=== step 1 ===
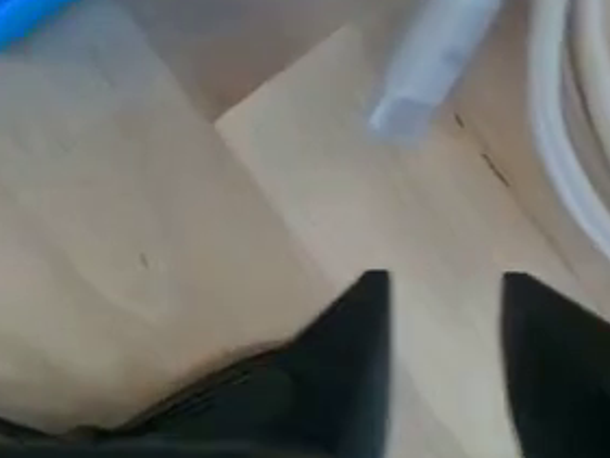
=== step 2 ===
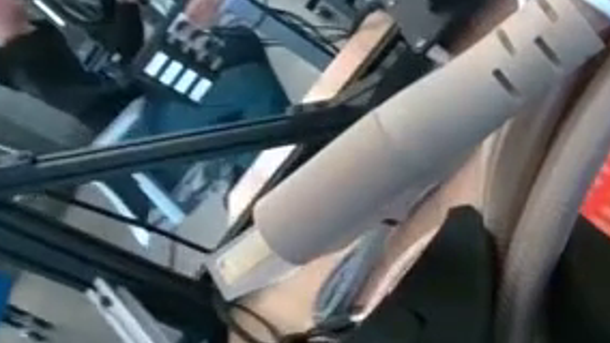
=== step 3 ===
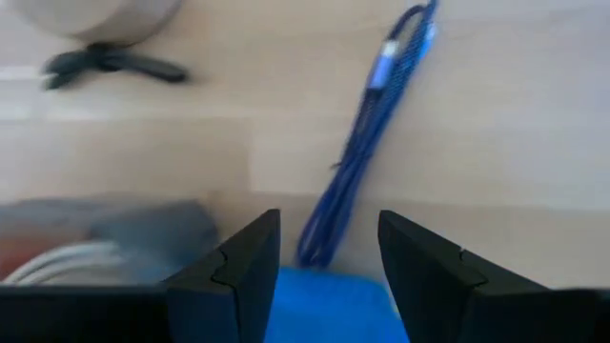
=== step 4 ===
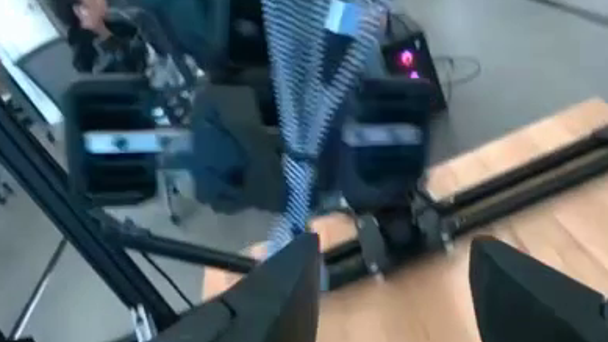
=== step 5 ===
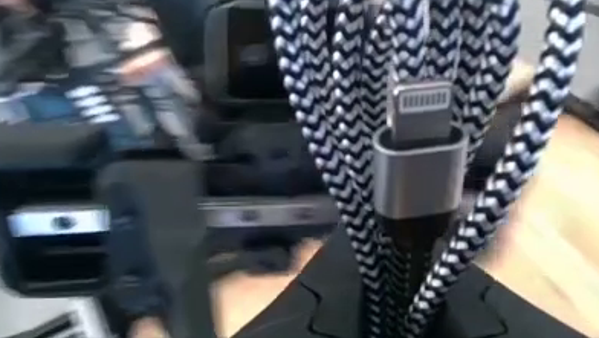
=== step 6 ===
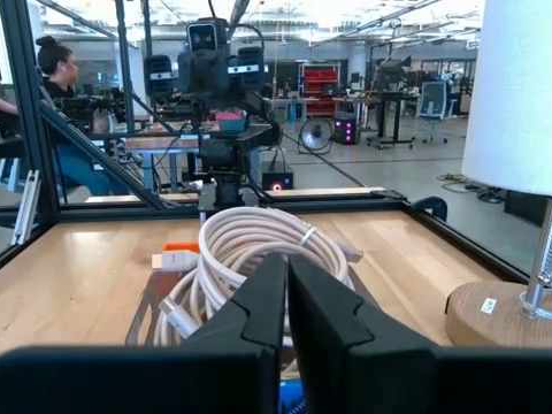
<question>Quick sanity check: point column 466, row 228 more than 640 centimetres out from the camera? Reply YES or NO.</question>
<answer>NO</answer>
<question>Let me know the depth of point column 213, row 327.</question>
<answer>6.4 centimetres</answer>
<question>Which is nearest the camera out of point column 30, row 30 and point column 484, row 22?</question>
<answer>point column 484, row 22</answer>
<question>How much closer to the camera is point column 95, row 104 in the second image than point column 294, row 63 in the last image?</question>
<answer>242.4 centimetres</answer>
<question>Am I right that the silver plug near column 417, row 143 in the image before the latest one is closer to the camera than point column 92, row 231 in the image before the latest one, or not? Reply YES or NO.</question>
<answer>YES</answer>
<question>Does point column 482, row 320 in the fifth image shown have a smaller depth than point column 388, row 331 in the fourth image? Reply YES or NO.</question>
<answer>YES</answer>
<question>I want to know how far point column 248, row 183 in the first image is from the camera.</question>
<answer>16.0 centimetres</answer>
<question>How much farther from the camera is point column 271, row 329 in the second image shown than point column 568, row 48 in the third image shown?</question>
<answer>40.6 centimetres</answer>
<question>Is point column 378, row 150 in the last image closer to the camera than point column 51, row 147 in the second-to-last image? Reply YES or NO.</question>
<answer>NO</answer>
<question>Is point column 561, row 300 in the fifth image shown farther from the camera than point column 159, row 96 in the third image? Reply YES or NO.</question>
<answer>YES</answer>
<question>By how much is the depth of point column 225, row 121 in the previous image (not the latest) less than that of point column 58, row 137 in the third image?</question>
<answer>6.3 centimetres</answer>
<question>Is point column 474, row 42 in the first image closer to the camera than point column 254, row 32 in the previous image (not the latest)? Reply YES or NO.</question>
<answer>YES</answer>
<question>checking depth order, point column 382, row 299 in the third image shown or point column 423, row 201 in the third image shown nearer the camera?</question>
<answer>point column 382, row 299 in the third image shown</answer>
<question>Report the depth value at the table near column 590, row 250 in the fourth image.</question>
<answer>58.1 centimetres</answer>
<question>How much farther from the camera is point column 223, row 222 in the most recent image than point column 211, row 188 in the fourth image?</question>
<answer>7.6 centimetres</answer>
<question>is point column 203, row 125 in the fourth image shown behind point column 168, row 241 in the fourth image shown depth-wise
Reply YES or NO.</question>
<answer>NO</answer>
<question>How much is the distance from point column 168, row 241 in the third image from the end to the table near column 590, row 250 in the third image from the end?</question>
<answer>53.3 centimetres</answer>
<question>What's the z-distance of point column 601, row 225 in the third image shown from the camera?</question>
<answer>14.5 centimetres</answer>
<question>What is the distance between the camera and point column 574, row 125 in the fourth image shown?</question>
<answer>77.8 centimetres</answer>
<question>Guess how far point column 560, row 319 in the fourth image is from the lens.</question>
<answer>6.7 centimetres</answer>
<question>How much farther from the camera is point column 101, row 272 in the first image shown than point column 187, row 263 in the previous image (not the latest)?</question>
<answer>3.0 centimetres</answer>
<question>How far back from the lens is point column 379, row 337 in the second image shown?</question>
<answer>6.7 centimetres</answer>
